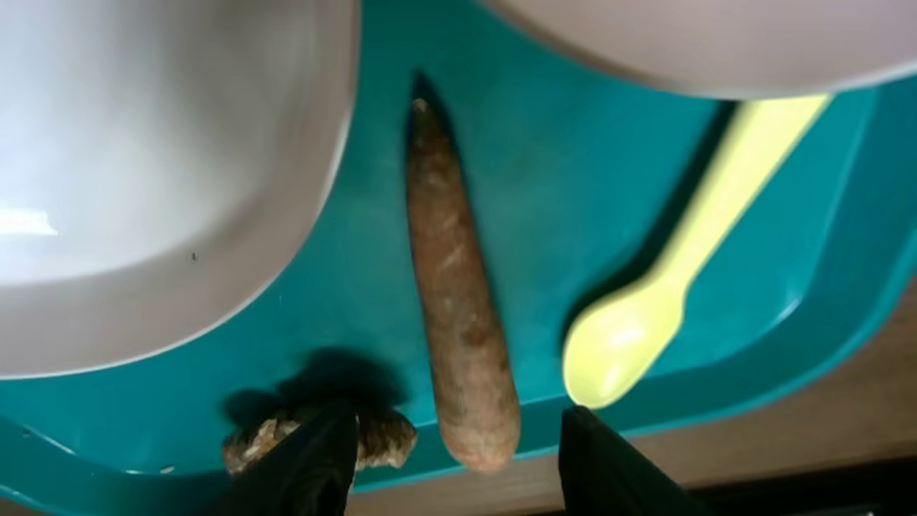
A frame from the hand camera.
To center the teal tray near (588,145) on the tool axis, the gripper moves 31 mm to the right and 48 mm up.
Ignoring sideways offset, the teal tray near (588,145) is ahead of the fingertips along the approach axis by 40 mm.
